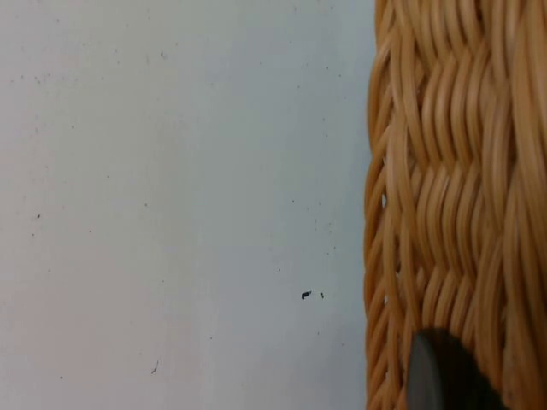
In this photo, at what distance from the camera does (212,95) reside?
258mm

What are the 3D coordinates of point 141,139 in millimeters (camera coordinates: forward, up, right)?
(237, 34, -61)

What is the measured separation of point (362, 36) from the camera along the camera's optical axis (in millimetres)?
324

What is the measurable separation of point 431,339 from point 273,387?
191mm

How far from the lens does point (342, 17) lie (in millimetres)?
312

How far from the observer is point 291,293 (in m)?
0.290

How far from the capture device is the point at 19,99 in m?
0.206

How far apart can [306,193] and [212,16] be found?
104 millimetres

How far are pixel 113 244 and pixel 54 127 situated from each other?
5.4 cm

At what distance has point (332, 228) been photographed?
30.8 centimetres

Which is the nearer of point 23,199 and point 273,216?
point 23,199

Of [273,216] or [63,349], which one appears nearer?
[63,349]

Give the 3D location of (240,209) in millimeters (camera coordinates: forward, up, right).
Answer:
(270, 2, -19)

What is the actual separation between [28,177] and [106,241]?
0.041 meters

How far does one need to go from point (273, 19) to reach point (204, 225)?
0.117 meters

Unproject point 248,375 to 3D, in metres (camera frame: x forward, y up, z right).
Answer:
(0.274, -0.084, -0.015)

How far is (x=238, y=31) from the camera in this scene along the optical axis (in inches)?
10.50

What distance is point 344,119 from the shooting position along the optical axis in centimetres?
31.4

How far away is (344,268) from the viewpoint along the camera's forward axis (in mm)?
315

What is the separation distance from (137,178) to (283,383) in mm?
138
